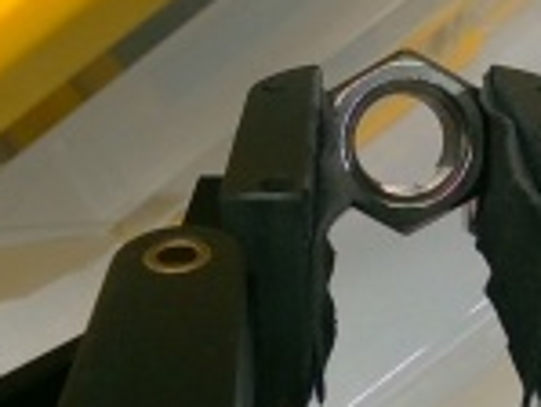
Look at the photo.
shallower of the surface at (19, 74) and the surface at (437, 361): surface at (19, 74)
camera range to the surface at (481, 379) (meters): 0.37
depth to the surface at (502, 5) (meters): 0.36
